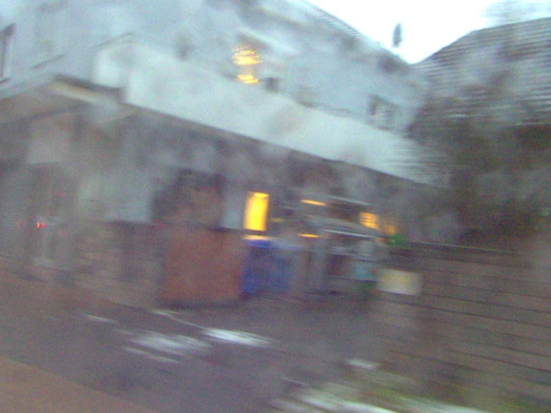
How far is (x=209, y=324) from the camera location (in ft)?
26.3

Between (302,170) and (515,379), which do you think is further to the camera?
(302,170)

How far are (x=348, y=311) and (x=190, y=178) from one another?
4.57 meters

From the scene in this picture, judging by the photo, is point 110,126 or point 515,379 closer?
point 515,379

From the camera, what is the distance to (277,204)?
13405 millimetres

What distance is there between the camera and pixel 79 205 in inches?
379

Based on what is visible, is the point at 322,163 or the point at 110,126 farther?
the point at 322,163

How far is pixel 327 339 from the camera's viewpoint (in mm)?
8159

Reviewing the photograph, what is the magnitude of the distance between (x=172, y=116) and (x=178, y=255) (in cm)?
247

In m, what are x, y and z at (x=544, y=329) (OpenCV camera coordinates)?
(2.56, 1.14, 5.32)

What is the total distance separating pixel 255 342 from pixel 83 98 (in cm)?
469

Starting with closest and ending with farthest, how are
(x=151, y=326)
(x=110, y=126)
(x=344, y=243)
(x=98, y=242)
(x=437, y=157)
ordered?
(x=437, y=157) < (x=151, y=326) < (x=98, y=242) < (x=110, y=126) < (x=344, y=243)

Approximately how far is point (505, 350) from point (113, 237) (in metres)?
6.23

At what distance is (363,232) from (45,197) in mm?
7895

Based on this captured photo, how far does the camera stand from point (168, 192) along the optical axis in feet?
36.6

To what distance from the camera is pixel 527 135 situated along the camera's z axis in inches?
213

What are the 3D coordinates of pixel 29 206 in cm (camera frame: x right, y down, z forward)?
(-523, -2, 1097)

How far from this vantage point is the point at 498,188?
6.11 meters

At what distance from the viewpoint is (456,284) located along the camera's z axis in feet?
19.0

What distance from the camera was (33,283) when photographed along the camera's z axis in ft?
31.0

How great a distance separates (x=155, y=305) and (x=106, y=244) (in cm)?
140

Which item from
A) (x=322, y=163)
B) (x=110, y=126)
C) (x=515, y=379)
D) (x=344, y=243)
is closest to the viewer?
(x=515, y=379)

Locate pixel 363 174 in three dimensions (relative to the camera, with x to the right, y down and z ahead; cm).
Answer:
(222, -78, 1404)
